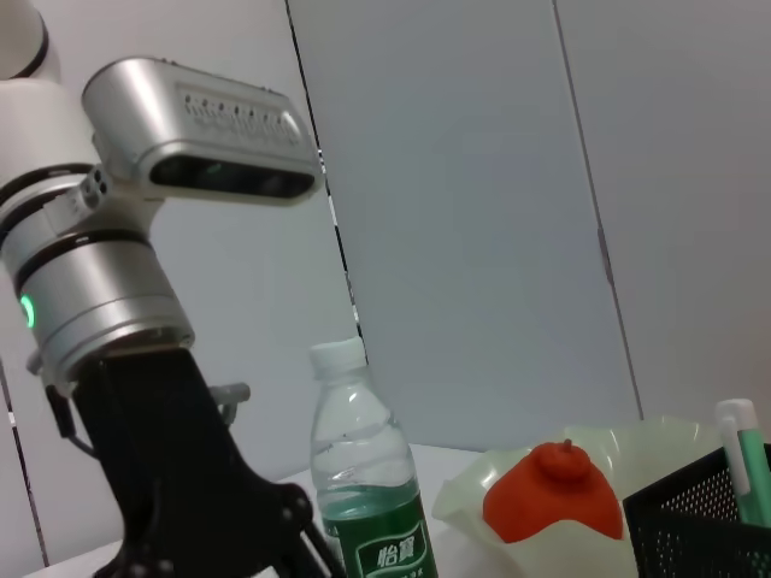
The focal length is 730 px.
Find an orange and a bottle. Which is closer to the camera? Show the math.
Orange: at (560, 494), depth ≈ 46.8 cm
Bottle: at (360, 489), depth ≈ 40.8 cm
Compare the depths: 40.8 < 46.8
Closer: bottle
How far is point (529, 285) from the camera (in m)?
0.706
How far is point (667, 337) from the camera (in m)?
0.594
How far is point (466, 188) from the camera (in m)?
0.751
